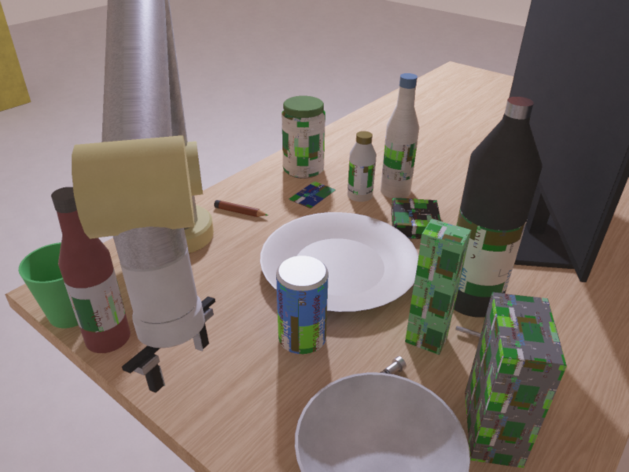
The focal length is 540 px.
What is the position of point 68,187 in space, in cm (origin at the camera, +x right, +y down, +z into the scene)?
(-28.3, -5.6, 62.6)

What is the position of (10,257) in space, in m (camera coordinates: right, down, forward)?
(-1.137, 0.081, 2.036)

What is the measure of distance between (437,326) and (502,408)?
6.66 inches

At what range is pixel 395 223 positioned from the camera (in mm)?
933

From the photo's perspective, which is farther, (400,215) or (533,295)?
(400,215)

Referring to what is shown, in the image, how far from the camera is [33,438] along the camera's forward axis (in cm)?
142.5

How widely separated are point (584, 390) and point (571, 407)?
0.117 feet

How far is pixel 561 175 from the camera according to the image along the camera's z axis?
0.784 m

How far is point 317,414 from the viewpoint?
61.6cm

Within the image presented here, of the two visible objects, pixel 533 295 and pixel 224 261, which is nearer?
pixel 533 295

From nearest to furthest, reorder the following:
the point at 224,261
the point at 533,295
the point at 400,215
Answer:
the point at 533,295 → the point at 224,261 → the point at 400,215

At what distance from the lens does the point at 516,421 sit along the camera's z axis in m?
0.556

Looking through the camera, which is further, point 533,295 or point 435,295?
point 533,295

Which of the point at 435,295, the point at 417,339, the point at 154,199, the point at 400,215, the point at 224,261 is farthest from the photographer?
the point at 400,215

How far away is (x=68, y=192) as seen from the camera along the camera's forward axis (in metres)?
0.617

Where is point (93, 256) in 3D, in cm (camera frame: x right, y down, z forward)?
(-26.3, 2.4, 64.9)

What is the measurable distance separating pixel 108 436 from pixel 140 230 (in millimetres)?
1147

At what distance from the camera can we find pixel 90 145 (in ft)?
1.572

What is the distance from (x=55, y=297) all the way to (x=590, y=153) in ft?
2.352

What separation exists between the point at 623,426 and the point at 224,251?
2.018 ft

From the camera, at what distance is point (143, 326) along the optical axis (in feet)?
1.784

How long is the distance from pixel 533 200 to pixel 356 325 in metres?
0.401

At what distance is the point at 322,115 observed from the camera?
1052 millimetres
